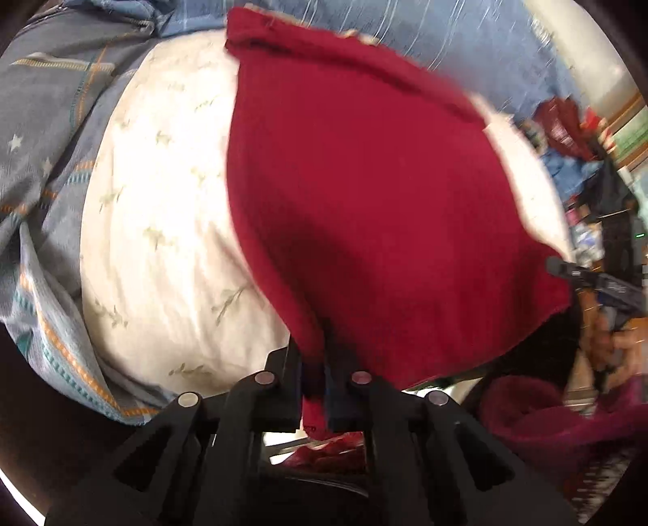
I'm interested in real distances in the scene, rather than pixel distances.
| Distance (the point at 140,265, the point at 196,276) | 36 mm |
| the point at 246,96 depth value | 153 mm |
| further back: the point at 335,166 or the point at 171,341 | the point at 335,166 |
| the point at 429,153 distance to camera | 188 mm |
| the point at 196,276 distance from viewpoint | 121 mm |
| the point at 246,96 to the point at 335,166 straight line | 92 mm |
